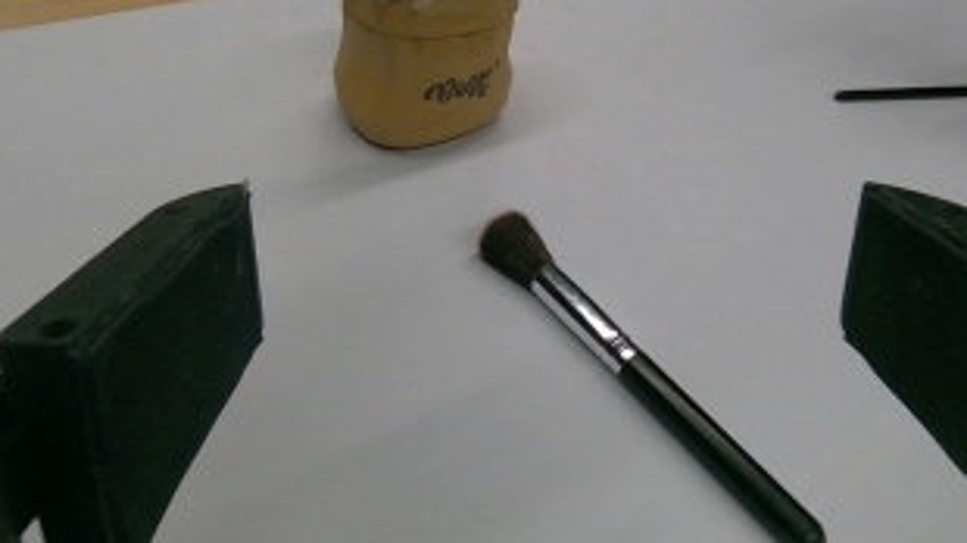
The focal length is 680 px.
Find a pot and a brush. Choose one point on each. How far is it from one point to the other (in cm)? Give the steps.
Pot: pixel (428, 48), depth ≈ 28.2 cm
Brush: pixel (647, 388), depth ≈ 22.1 cm
Gap across the image ≈ 14.4 cm
Depth gap = 28.2 − 22.1 = 6.1 cm
Distance = √(gap across the image² + depth gap²) = √(14.4² + 6.1²) = 15.6 cm
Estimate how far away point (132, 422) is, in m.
0.067
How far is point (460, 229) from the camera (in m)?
0.280
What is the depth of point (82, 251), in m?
0.255
